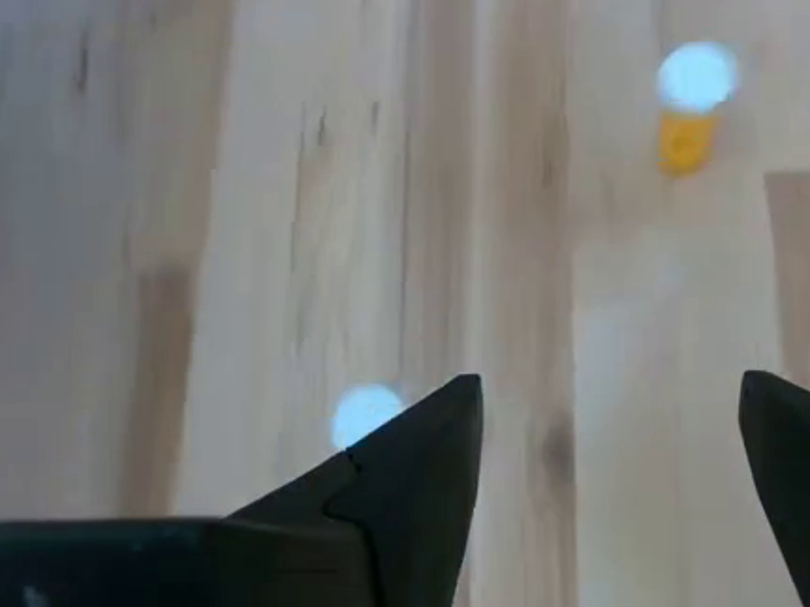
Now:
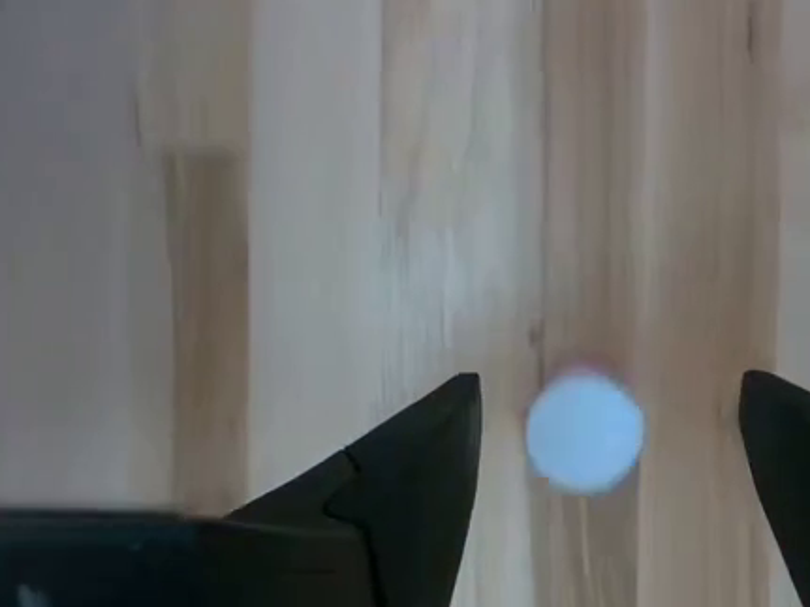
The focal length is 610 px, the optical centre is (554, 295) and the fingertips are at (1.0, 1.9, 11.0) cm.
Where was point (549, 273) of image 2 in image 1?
[404, 349]
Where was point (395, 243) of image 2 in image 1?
[296, 332]
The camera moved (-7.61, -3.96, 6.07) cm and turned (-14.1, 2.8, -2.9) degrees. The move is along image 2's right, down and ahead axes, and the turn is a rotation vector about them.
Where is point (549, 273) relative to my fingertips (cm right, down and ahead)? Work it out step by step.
Same point in image 1: (404, 349)
Lens distortion: small
Corrected for the turn = (404, 349) rotated by (14.1, -2.8, 2.9) degrees = (371, 189)
Shift in x = 371 - 549 = -178 px
Pixels from centre = 371 - 554 = -183 px
Depth = (focal length · move right - pixels from centre · move ahead) / shift = (610 · (-7.61) - (-183) · 6.07) / (-178) = (-4642.1 - (-1110.81)) / (-178) = -3531.29 / (-178) = 19.8 cm
Right of the camera = (x - centre x) · depth / focal length = (549 - 554) · 19.8 / 610 = -0.2 cm
Down from the camera = (y - centre y) · depth / focal length = (273 - 295) · 19.8 / 610 = -0.7 cm
From the fingertips = (right, down, depth) - fingertips = (-0.2, -0.7, 19.8) - (1.0, 1.9, 11.0) = (-1.2, -2.6, 8.8) cm
Would the fingertips close on that exact spot? no
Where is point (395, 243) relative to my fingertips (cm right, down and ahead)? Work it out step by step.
Same point in image 1: (296, 332)
Lens distortion: small
Corrected for the turn = (296, 332) rotated by (14.1, -2.8, 2.9) degrees = (257, 165)
Shift in x = 257 - 395 = -138 px
Pixels from centre = 257 - 554 = -297 px
Depth = (focal length · move right - pixels from centre · move ahead) / shift = (610 · (-7.61) - (-297) · 6.07) / (-138) = (-4642.1 - (-1802.79)) / (-138) = -2839.31 / (-138) = 20.6 cm
Right of the camera = (x - centre x) · depth / focal length = (395 - 554) · 20.6 / 610 = -5.4 cm
Down from the camera = (y - centre y) · depth / focal length = (243 - 295) · 20.6 / 610 = -1.8 cm
From the fingertips = (right, down, depth) - fingertips = (-5.4, -1.8, 20.6) - (1.0, 1.9, 11.0) = (-6.4, -3.7, 9.6) cm
Would the fingertips close on that exact spot? no
